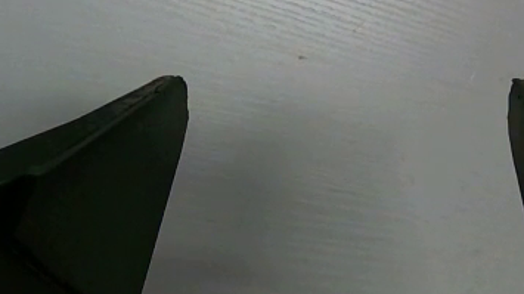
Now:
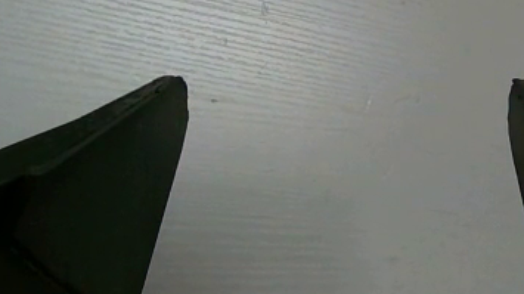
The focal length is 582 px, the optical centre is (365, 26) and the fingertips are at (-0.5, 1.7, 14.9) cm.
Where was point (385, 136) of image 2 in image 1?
[484, 116]
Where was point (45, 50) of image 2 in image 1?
out of view
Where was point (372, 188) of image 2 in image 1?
[461, 172]
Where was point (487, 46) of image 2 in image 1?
out of view
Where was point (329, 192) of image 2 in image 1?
[414, 172]
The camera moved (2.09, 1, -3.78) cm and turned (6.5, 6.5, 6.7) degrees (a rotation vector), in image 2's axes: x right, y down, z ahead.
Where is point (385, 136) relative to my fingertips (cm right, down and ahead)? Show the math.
Match in image 1: (484, 116)
Lens distortion: small
With the camera's turn undone = (484, 116) rotated by (-6.5, -6.5, -6.7) degrees = (432, 172)
Parallax in x = 432 - 385 = 47 px
Pixels from centre = 432 - 365 = 67 px
Depth = (focal length * move right - pixels from centre * move ahead) / parallax = (582 * 2.09 - 67 * (-3.78)) / 47 = (1216.38 - (-253.26)) / 47 = 1469.64 / 47 = 31.3 cm
Right of the camera = (x - centre x) * depth / focal length = (385 - 365) * 31.3 / 582 = 1.1 cm
Down from the camera = (y - centre y) * depth / focal length = (136 - 26) * 31.3 / 582 = 5.9 cm
From the fingertips = (right, down, depth) - fingertips = (1.1, 5.9, 31.3) - (-0.5, 1.7, 14.9) = (1.6, 4.2, 16.4) cm
Is that point where the fingertips would close? no
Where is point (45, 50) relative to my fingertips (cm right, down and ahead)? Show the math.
Match in image 1: out of view, so can't triangulate
Depth by eye: about 25.0 cm
Right of the camera: about -13.9 cm
Down from the camera: about 1.1 cm
From the fingertips = (right, down, depth) - fingertips = (-13.9, 1.1, 25.0) - (-0.5, 1.7, 14.9) = (-13.4, -0.6, 10.1) cm
Is that point where the fingertips would close? no
